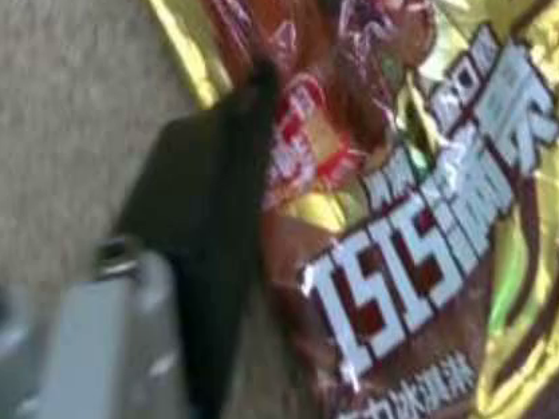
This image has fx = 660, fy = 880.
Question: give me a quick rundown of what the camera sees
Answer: A glossy brown and gold package with large printed lettering lies on a plain greyish-brown surface. A blurry gripper with a dark finger and grey metal parts comes in from the lower left, right next to the package.

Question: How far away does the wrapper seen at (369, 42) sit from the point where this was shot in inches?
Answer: 5.0

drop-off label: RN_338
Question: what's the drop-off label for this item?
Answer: The drop-off label is RN_338.

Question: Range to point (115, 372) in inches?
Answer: 2.8

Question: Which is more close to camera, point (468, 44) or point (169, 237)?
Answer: point (169, 237)

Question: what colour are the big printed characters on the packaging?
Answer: white

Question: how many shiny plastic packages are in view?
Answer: There is one shiny package in view.

